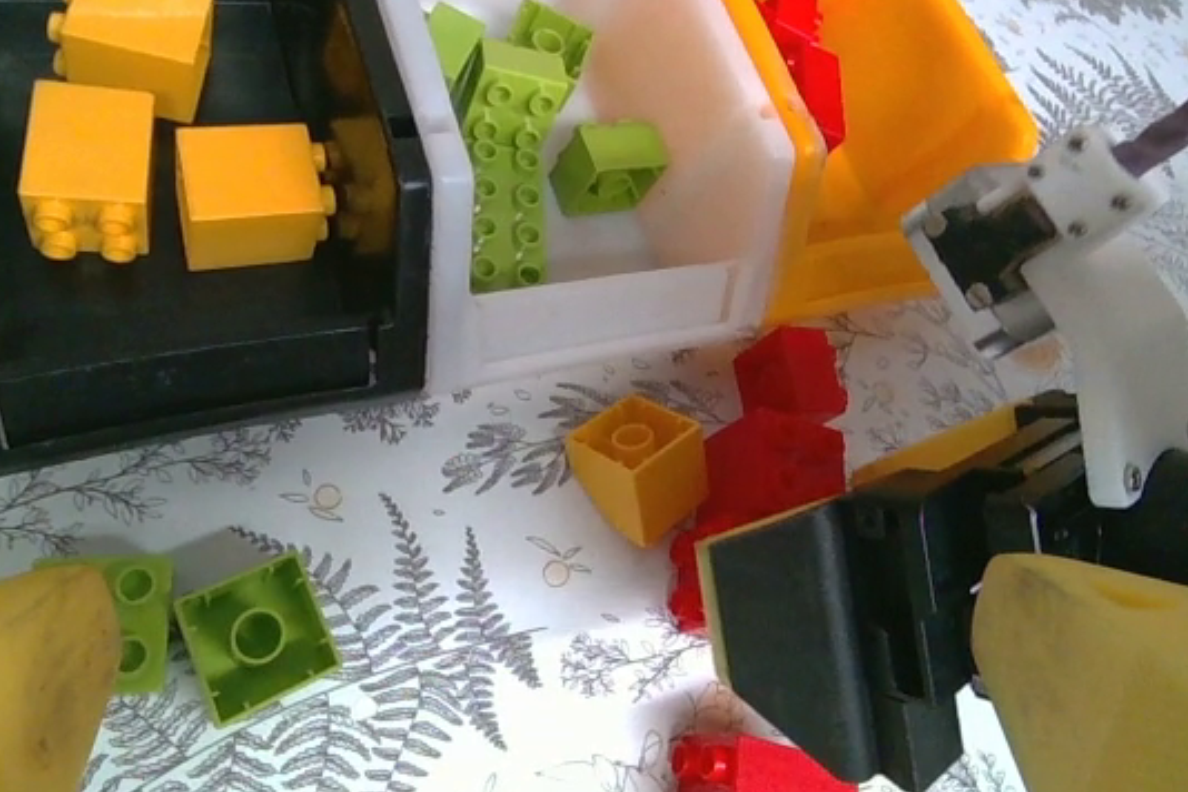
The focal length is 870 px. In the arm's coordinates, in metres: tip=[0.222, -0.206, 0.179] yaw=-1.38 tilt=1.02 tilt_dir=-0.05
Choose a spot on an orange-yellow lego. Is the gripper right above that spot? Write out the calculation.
Orange-yellow lego: at (256, 203)
Spot straight below the gripper: (317, 709)
Gap right in the image ≈ -0.037 m
Gap up in the image ≈ 0.129 m
Image right, in the arm's axes = (cos(yaw), sin(yaw)) = (cos(-1.38), sin(-1.38)) = (0.190, -0.982)
Image up, in the arm's axes = (-sin(yaw), cos(yaw)) = (0.982, 0.190)
Move = gap right * image right + gap up * image up = -0.037 * (0.190, -0.982) + 0.129 * (0.982, 0.190) = (0.120, 0.061) m
New position = tip + move = (0.222, -0.206) + (0.120, 0.061) = (0.342, -0.145) m
Length of the move = sqrt(0.120^2 + 0.061^2) = 0.135 m
Lined up (within 0.02 m)? 0.135 >= 0.02, so no
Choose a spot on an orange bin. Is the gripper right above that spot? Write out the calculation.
Orange bin: at (933, 105)
Spot straight below the gripper: (317, 709)
Gap right in the image ≈ 0.216 m
Gap up in the image ≈ 0.222 m
Image right, in the arm's axes = (cos(yaw), sin(yaw)) = (cos(-1.38), sin(-1.38)) = (0.190, -0.982)
Image up, in the arm's axes = (-sin(yaw), cos(yaw)) = (0.982, 0.190)
Move = gap right * image right + gap up * image up = 0.216 * (0.190, -0.982) + 0.222 * (0.982, 0.190) = (0.259, -0.170) m
New position = tip + move = (0.222, -0.206) + (0.259, -0.170) = (0.481, -0.376) m
Length of the move = sqrt(0.259^2 + (-0.170)^2) = 0.310 m
Lined up (within 0.02 m)? 0.310 >= 0.02, so no
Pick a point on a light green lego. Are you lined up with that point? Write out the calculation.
Light green lego: at (606, 170)
Spot straight below the gripper: (317, 709)
Gap right in the image ≈ 0.075 m
Gap up in the image ≈ 0.169 m
Image right, in the arm's axes = (cos(yaw), sin(yaw)) = (cos(-1.38), sin(-1.38)) = (0.190, -0.982)
Image up, in the arm's axes = (-sin(yaw), cos(yaw)) = (0.982, 0.190)
Move = gap right * image right + gap up * image up = 0.075 * (0.190, -0.982) + 0.169 * (0.982, 0.190) = (0.180, -0.042) m
New position = tip + move = (0.222, -0.206) + (0.180, -0.042) = (0.402, -0.248) m
Length of the move = sqrt(0.180^2 + (-0.042)^2) = 0.185 m
Lined up (within 0.02 m)? 0.185 >= 0.02, so no
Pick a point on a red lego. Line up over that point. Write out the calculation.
Red lego: at (784, 372)
Spot straight below the gripper: (317, 709)
Gap right in the image ≈ 0.141 m
Gap up in the image ≈ 0.105 m
Image right, in the arm's axes = (cos(yaw), sin(yaw)) = (cos(-1.38), sin(-1.38)) = (0.190, -0.982)
Image up, in the arm's axes = (-sin(yaw), cos(yaw)) = (0.982, 0.190)
Move = gap right * image right + gap up * image up = 0.141 * (0.190, -0.982) + 0.105 * (0.982, 0.190) = (0.130, -0.119) m
New position = tip + move = (0.222, -0.206) + (0.130, -0.119) = (0.352, -0.325) m
Length of the move = sqrt(0.130^2 + (-0.119)^2) = 0.176 m
Lined up already (within 0.02 m)? 0.176 >= 0.02, so no
